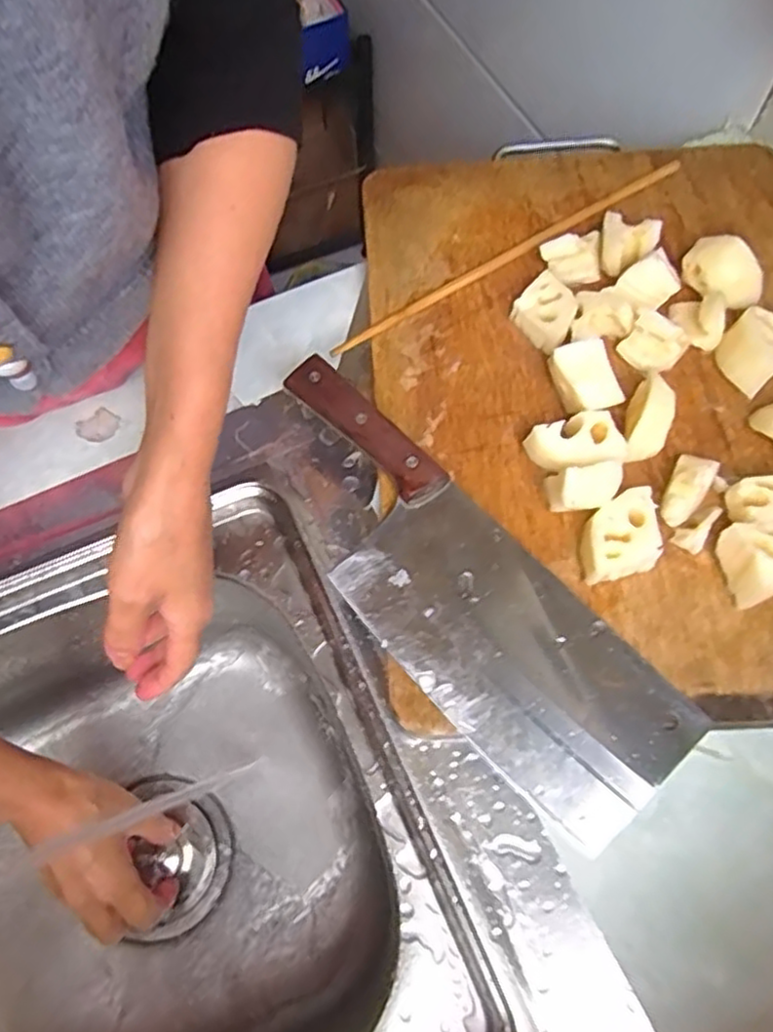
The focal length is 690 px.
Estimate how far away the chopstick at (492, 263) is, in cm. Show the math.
Endpoints: (332, 354), (680, 162)
True size ≈ 27.7 cm
Size in pixels = √((680 - 332)² + (354 - 162)²) = 397 px
Depth = focal length × true size / size in pixels = 690 × 27.7 / 397 = 48.1 cm
